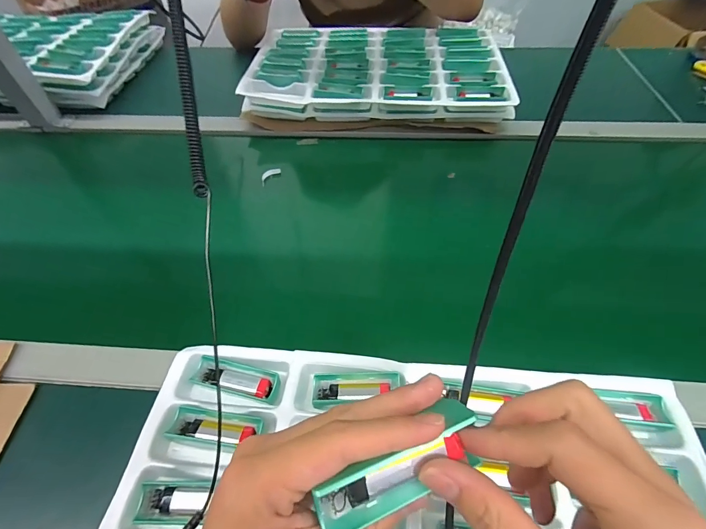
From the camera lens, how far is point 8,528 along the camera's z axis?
11.13 inches

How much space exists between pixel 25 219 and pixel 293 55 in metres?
0.793

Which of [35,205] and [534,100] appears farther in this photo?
[35,205]

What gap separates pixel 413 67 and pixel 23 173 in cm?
90.5

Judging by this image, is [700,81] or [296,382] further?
[700,81]

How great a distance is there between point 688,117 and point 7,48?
1.111 meters

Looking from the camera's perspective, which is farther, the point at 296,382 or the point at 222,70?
the point at 222,70

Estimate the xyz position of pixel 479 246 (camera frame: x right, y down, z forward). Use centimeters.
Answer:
(25.3, -3.6, 70.7)

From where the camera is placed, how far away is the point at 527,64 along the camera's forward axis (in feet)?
2.515

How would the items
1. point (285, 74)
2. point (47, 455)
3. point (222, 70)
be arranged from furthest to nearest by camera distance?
point (222, 70)
point (285, 74)
point (47, 455)

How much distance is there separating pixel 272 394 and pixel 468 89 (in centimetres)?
53.8

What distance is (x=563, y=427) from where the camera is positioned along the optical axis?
13.9 centimetres

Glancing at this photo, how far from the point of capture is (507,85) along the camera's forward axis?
0.573 m

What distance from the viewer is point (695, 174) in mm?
768

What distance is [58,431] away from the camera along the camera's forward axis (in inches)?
12.85

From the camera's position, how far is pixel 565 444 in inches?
5.35

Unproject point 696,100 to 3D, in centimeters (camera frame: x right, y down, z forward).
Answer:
(59.9, -28.7, 61.8)

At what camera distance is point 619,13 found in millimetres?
1671

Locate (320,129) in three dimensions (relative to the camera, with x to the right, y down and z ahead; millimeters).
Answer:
(-57, -236, 621)

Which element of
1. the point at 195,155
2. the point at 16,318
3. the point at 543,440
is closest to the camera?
the point at 543,440

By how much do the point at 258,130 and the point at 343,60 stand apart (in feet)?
0.665

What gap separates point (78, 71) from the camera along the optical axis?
2.042ft

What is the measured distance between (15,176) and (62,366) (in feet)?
2.322
